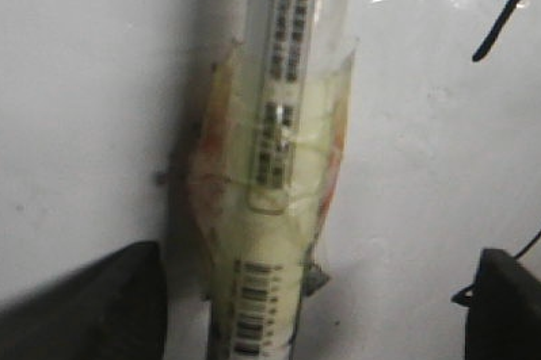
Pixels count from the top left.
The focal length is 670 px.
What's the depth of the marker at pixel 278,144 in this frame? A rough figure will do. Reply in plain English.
Approximately 10 cm.
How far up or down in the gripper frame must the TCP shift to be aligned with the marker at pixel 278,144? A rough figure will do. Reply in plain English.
The marker at pixel 278,144 is 3 cm up.
